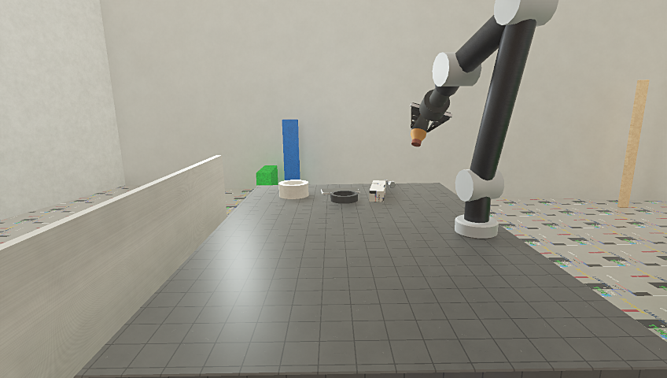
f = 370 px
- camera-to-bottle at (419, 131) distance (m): 1.15
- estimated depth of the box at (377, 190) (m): 1.23
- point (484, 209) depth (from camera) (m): 0.88
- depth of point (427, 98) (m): 1.01
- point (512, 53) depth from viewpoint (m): 0.73
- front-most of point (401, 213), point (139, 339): point (139, 339)
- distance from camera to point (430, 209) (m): 1.14
